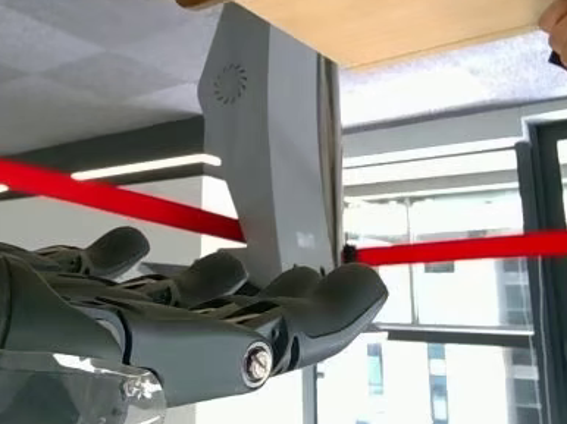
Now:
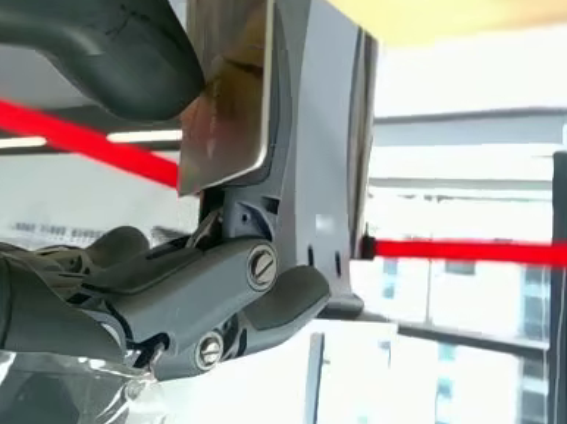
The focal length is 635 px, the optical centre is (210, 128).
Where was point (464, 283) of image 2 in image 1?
[445, 280]
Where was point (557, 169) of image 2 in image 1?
[520, 159]
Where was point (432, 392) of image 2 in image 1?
[426, 391]
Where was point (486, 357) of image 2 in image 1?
[475, 350]
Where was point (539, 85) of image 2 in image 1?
[494, 81]
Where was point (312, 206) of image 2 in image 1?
[292, 223]
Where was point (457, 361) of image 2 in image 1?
[447, 358]
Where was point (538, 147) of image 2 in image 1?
[499, 140]
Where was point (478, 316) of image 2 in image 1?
[462, 310]
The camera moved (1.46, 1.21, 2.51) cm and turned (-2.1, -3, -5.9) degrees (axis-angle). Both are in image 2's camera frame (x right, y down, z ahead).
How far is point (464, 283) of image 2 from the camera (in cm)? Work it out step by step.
Same point in image 1: (445, 280)
Lens distortion: small
Without the rotation = (445, 280) rotated by (2.1, 3, 5.9) degrees = (465, 284)
Disparity in x = 465 - 464 = 1 px, too small to triangulate
Depth ≈ 381.1 cm
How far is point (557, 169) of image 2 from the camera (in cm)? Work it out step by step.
Same point in image 1: (520, 159)
Lens distortion: small
Without the rotation = (520, 159) rotated by (2.1, 3, 5.9) degrees = (558, 170)
Disparity in x = 558 - 557 = 1 px, too small to triangulate
Depth ≈ 337.2 cm
